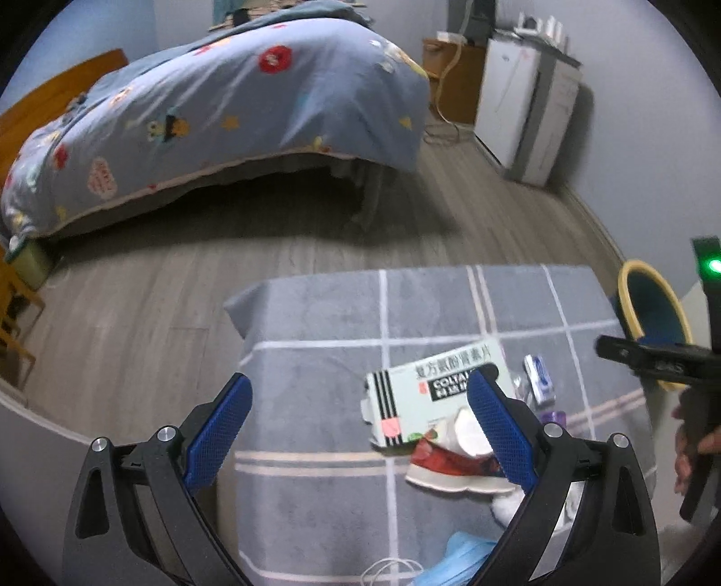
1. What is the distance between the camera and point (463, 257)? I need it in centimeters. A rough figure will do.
67
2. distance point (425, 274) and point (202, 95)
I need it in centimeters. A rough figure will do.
65
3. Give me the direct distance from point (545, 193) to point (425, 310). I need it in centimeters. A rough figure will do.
101
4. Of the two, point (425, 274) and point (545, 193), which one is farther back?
point (545, 193)
